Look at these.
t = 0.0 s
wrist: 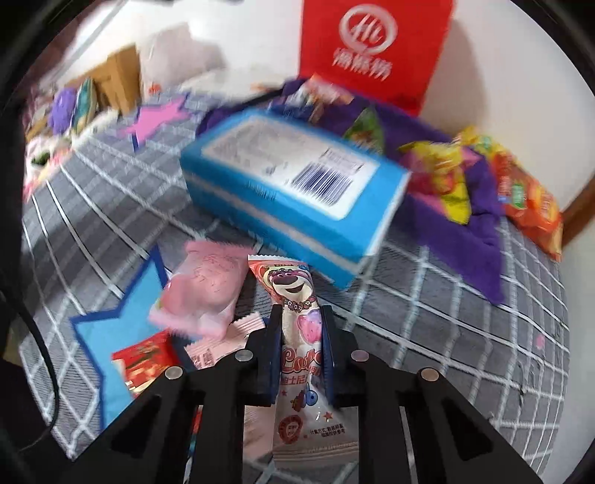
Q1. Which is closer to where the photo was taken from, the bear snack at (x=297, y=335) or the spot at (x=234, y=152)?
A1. The bear snack at (x=297, y=335)

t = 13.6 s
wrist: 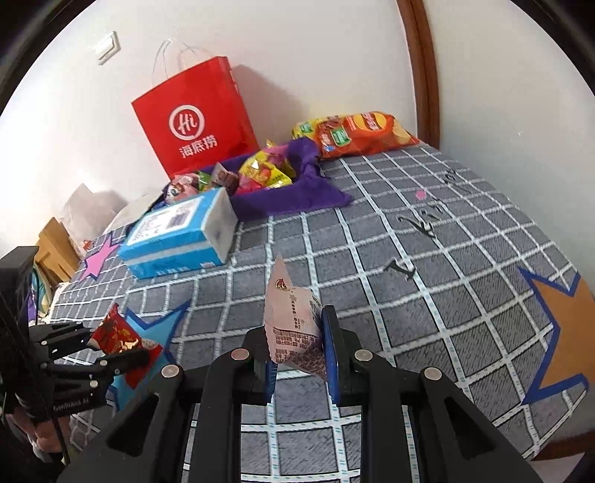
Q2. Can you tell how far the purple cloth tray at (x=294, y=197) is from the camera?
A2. ~11.1 inches

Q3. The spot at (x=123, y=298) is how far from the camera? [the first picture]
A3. ~5.2 inches

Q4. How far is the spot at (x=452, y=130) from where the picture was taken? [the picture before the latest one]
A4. ~13.8 inches

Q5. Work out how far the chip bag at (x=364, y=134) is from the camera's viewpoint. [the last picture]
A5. ~14.6 inches

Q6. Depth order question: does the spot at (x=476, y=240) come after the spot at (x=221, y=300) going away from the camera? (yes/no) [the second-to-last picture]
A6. Yes

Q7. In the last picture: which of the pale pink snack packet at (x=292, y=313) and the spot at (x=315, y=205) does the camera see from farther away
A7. The spot at (x=315, y=205)

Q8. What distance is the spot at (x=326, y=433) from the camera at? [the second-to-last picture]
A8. ~2.9 inches

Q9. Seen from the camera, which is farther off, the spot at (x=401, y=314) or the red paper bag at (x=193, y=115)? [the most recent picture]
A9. The red paper bag at (x=193, y=115)

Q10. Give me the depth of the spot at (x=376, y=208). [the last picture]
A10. ~10.0 inches

